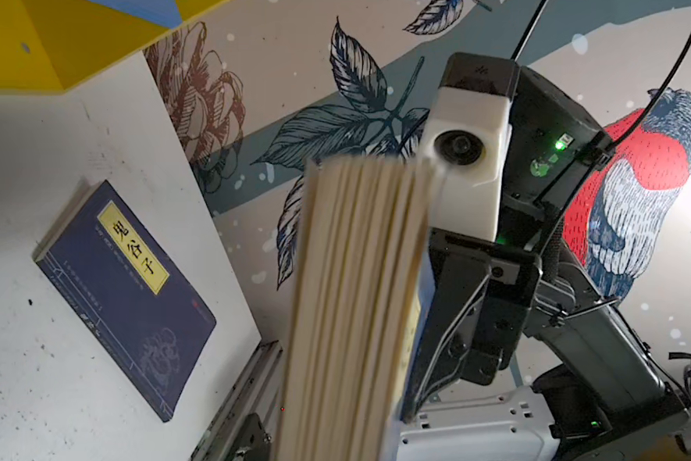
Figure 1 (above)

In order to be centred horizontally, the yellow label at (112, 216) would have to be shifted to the right.
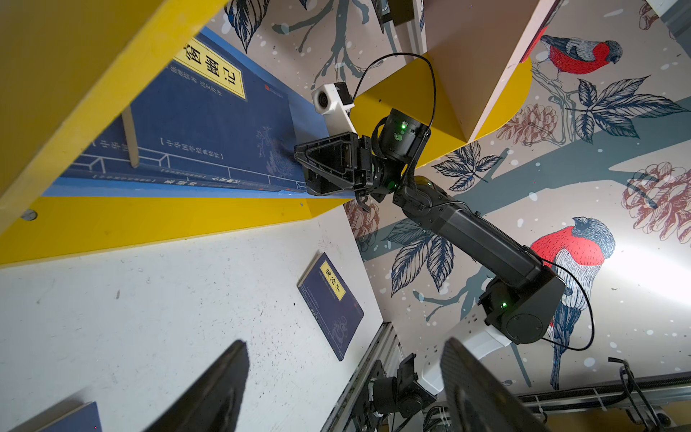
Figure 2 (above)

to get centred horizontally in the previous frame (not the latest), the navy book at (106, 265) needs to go right.
